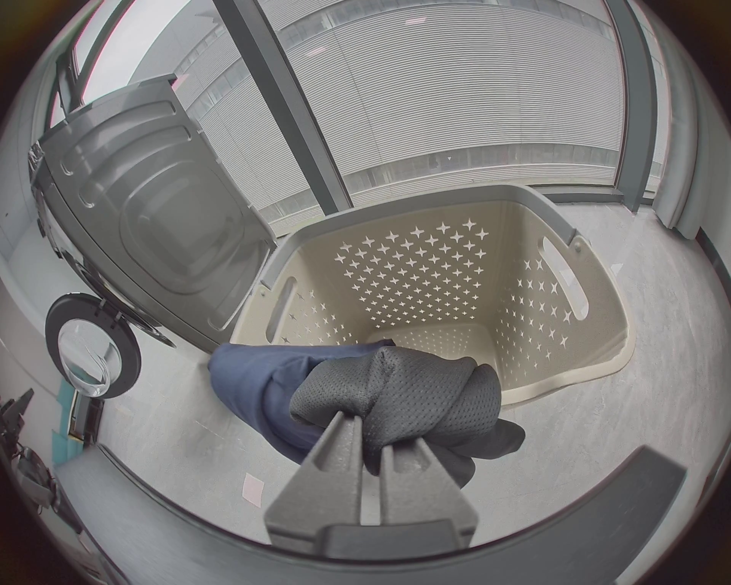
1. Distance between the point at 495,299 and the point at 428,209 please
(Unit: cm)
23.0
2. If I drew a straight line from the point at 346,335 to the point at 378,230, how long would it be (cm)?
25.2
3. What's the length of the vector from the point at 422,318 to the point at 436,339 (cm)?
6.1
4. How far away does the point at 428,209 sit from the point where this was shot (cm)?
25.9
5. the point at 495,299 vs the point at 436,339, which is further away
point at 436,339
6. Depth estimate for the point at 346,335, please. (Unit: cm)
44.3
